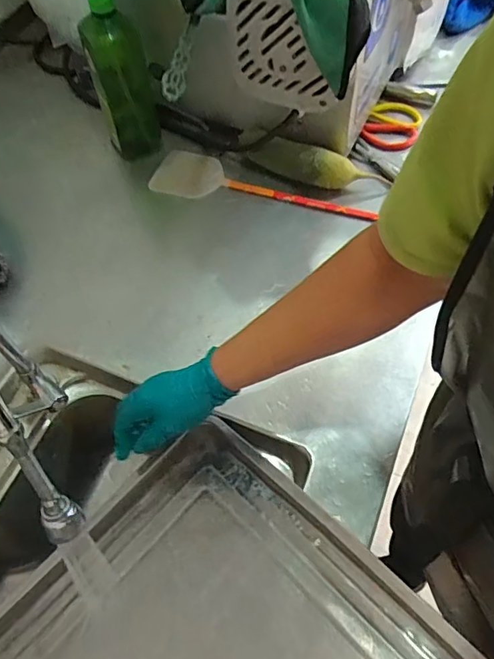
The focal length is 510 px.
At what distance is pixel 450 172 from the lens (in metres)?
0.277

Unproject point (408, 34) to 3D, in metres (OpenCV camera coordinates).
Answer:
(0.276, -0.503, 0.882)

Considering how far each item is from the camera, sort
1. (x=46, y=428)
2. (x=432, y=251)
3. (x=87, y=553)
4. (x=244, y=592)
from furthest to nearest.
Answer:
(x=46, y=428)
(x=87, y=553)
(x=244, y=592)
(x=432, y=251)

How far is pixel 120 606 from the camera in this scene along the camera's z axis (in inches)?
22.33

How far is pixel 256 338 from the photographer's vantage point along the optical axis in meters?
0.512

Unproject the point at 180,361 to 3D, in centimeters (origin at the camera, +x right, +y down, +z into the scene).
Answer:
(-8.9, 4.2, 68.2)

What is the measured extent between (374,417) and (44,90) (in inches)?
32.22

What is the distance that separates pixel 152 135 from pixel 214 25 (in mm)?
237

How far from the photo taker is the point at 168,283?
2.430 ft

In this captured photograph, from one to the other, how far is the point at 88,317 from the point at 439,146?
21.60 inches

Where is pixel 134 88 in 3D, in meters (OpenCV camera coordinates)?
(-0.175, -0.377, 0.810)

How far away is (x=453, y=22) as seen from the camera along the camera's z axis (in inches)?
40.80

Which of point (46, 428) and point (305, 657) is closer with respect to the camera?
point (305, 657)

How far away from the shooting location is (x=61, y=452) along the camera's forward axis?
0.690 meters

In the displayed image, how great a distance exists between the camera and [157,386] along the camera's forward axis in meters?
0.565

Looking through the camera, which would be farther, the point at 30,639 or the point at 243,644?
the point at 30,639

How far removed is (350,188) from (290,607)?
1.973 feet

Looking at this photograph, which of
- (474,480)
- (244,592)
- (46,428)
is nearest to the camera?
(474,480)

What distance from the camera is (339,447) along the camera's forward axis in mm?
613

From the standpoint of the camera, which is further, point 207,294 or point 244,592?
point 207,294

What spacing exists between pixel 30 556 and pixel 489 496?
0.666 meters

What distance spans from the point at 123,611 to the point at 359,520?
0.280 meters

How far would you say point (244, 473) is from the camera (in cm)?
61.5
